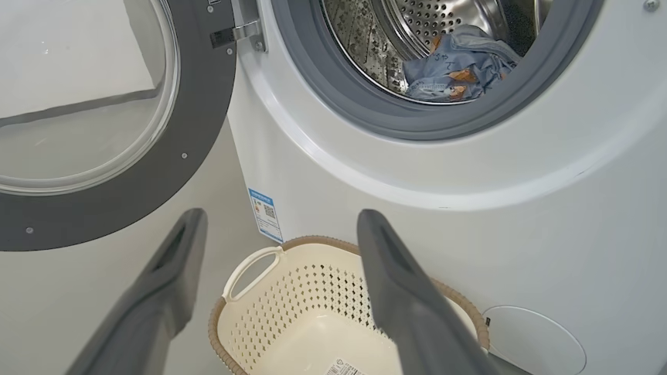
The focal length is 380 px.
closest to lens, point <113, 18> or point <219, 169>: Point <113, 18>
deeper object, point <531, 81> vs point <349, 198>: Point <349, 198>
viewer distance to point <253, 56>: 48.5 centimeters
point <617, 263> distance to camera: 34.4 centimeters
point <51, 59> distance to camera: 31.6 centimeters
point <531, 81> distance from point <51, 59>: 42.9 centimeters
